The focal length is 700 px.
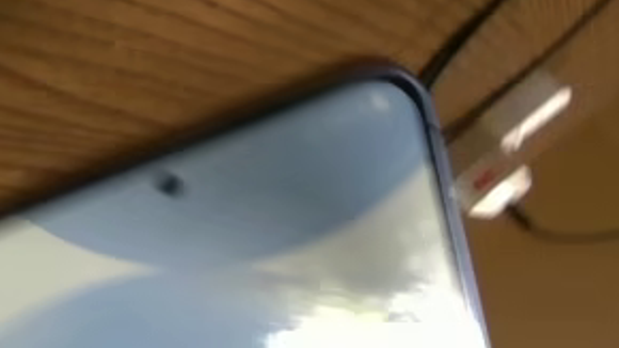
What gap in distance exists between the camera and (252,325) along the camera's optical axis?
4.25 inches

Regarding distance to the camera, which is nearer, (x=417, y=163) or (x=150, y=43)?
(x=417, y=163)

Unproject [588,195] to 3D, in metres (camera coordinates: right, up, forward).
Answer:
(0.329, -0.027, 0.909)

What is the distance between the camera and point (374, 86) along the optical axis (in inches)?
3.87

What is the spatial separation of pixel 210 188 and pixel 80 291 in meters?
0.025

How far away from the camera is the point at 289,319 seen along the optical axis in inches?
4.29

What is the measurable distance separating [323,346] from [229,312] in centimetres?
1.7

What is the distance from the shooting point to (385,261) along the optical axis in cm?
10.8

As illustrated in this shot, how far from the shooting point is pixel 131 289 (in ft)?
0.329

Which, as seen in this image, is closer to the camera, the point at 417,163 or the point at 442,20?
the point at 417,163

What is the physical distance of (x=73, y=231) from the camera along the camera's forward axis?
9.4cm

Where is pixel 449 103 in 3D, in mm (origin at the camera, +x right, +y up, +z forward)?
(85, 44, 461)

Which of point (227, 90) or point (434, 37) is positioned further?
point (434, 37)

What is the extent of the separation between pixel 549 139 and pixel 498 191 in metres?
0.366

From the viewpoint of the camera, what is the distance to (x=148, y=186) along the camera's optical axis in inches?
3.75

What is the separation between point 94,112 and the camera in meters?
0.212

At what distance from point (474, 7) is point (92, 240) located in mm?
289

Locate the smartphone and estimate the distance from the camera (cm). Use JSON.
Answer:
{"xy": [246, 342], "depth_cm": 10.9}
